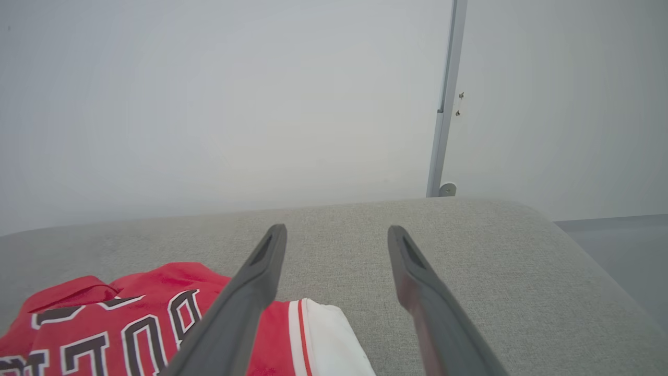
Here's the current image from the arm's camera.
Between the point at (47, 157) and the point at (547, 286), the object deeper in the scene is the point at (47, 157).
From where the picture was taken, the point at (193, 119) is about 51.5 cm away.
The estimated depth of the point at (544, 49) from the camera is 50.8 cm.
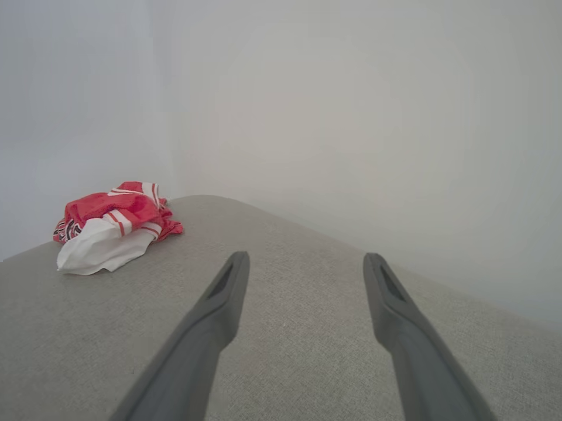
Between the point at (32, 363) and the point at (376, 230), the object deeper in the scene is the point at (376, 230).
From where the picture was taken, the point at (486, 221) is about 41.1 cm away.
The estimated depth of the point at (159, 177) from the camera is 97.7 cm.
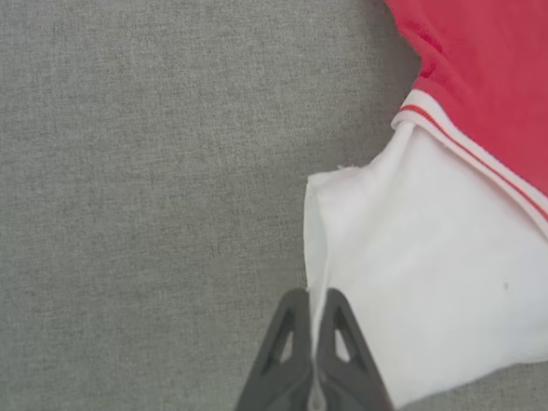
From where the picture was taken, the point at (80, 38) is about 23.0 cm away.
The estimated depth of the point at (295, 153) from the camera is 21.1 cm.
